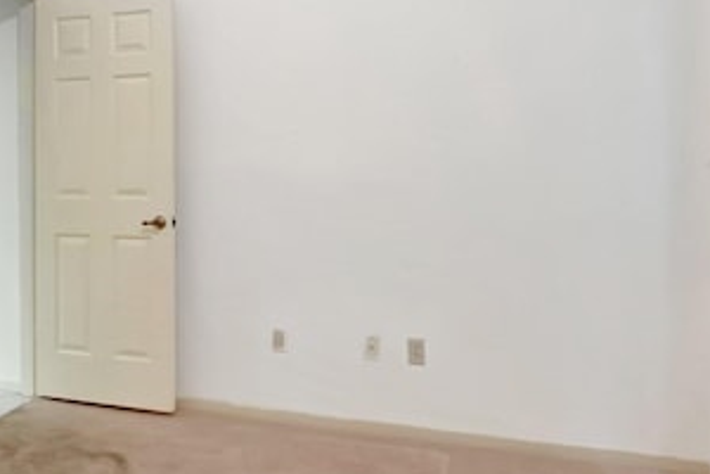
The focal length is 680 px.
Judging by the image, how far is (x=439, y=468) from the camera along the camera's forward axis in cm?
292

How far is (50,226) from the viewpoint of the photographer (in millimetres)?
3308

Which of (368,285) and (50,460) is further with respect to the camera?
(368,285)

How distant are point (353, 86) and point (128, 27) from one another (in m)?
1.15

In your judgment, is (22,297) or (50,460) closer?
(50,460)

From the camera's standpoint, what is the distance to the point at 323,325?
328 cm

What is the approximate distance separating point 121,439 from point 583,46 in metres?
2.61

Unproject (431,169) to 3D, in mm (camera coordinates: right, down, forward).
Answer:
(320, -311, 3117)

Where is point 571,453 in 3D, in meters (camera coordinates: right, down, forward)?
(0.86, 0.88, 3.12)

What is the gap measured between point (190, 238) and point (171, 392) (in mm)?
752

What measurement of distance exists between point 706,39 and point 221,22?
2.07m

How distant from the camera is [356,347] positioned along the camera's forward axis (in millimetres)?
3253

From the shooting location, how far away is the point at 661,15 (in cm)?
293

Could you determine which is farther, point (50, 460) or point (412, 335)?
point (412, 335)

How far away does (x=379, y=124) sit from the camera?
10.3 ft

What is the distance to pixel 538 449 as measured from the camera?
3.14 metres

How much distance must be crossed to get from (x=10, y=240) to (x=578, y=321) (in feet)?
9.28

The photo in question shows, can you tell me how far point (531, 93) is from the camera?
3.03 m

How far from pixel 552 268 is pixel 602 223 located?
0.89ft

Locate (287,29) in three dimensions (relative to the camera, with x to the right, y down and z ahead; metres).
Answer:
(-0.33, -1.00, 3.17)

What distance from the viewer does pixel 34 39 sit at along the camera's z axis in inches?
128
